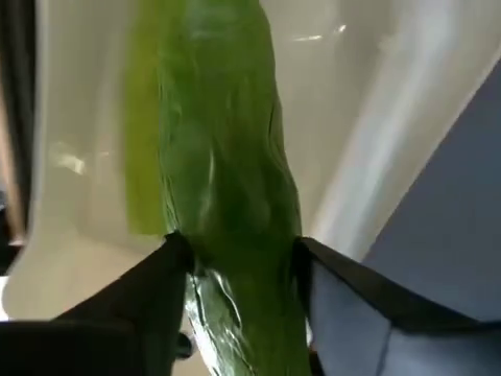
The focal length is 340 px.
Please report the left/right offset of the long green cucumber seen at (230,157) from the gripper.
0.5 cm to the left
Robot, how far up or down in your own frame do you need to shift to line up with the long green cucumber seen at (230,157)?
3.2 cm up
